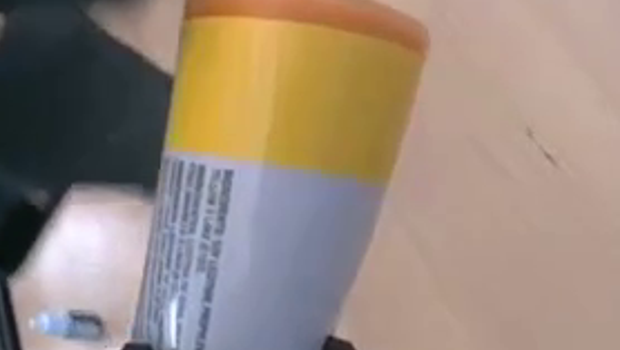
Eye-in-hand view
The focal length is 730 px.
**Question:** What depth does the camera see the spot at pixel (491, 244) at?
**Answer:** The spot at pixel (491, 244) is at a depth of 31.1cm.

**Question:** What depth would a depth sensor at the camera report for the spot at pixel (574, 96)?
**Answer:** Measured from the camera, the spot at pixel (574, 96) is 30.3cm away.

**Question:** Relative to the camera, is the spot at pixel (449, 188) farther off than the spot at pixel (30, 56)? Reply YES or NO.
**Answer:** YES.

